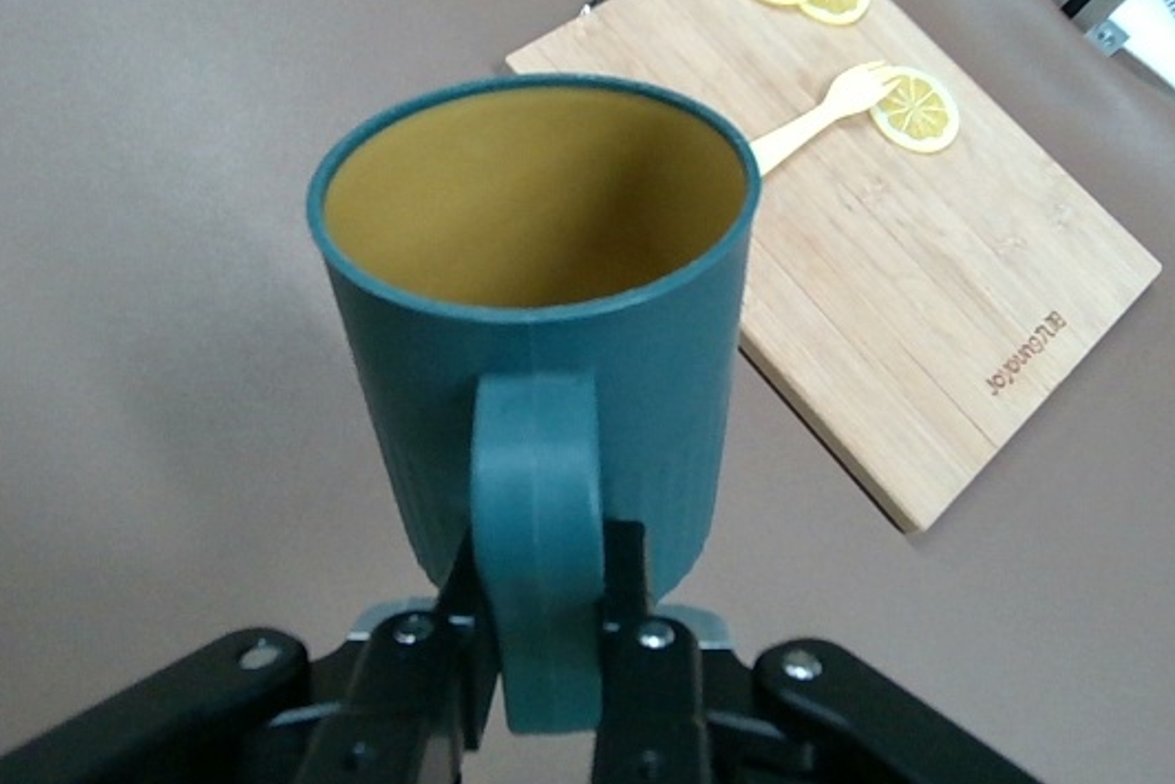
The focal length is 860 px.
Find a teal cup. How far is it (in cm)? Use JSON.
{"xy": [531, 237], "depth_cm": 19.5}
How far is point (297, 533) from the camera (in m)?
0.372
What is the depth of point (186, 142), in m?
0.434
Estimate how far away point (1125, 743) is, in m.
0.405
